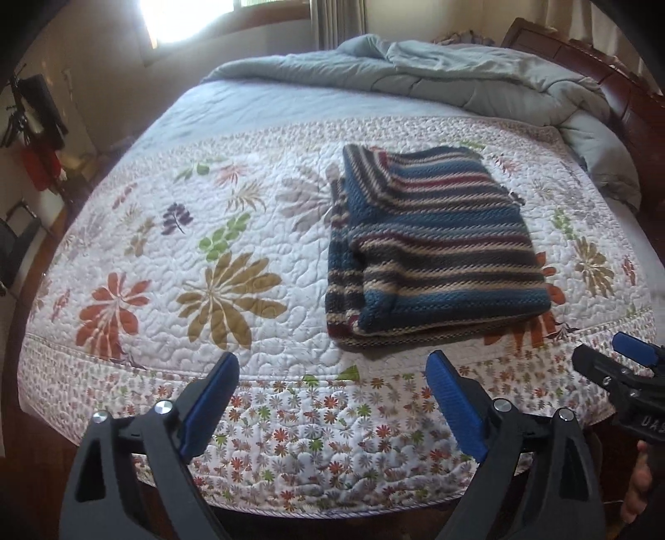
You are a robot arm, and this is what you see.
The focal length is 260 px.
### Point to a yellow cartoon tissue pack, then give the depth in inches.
Can't see any yellow cartoon tissue pack.

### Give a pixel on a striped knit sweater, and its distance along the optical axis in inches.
(432, 249), 9.7 in

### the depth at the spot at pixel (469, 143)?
Around 19.4 in.

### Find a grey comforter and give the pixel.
(435, 79)

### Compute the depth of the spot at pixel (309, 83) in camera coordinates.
Around 33.0 in.

